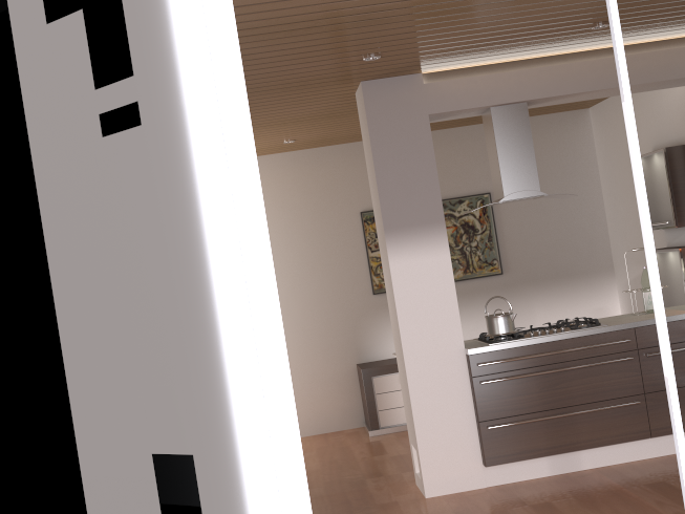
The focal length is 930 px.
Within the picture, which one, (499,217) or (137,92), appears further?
(499,217)

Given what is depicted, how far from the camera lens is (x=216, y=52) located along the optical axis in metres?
2.48

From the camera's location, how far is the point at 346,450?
7.86 metres

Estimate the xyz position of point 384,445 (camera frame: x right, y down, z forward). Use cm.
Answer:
(35, 159, 783)

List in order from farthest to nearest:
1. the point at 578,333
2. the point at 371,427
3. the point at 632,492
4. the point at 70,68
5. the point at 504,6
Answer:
the point at 371,427, the point at 578,333, the point at 632,492, the point at 504,6, the point at 70,68

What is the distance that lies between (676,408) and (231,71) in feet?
5.00

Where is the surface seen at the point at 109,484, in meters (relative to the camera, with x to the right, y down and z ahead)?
(-0.61, 0.59, 2.41)

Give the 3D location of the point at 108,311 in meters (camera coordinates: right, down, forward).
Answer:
(-0.61, 0.14, 2.42)

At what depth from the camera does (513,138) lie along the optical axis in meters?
6.10

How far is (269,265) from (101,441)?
0.63 meters

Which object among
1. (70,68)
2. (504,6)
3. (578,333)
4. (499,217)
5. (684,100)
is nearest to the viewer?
(70,68)

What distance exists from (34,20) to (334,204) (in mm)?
6503

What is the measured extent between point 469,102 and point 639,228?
3039 millimetres

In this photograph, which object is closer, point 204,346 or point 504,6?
point 204,346

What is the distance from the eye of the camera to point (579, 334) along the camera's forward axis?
5.96 m

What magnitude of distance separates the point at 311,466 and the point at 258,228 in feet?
17.3

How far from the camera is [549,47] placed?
5.81 metres

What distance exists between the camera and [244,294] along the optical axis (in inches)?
96.5

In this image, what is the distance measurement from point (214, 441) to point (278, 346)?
0.30 meters

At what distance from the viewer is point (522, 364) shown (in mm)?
5924

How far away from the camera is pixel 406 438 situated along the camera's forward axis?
26.1 feet

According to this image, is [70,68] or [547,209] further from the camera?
[547,209]

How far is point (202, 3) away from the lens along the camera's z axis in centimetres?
248
